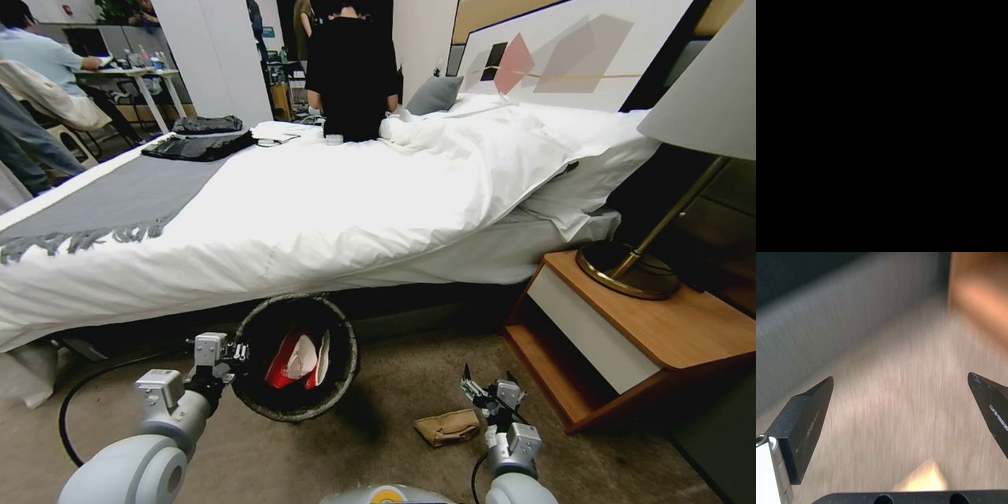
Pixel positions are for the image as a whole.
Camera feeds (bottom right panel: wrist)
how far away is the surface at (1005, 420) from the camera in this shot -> 0.089m.
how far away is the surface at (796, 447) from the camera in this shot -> 0.082m.
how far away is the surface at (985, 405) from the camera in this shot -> 0.106m.
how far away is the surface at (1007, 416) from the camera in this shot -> 0.087m.
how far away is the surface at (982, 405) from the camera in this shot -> 0.110m.
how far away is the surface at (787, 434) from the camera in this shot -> 0.077m.
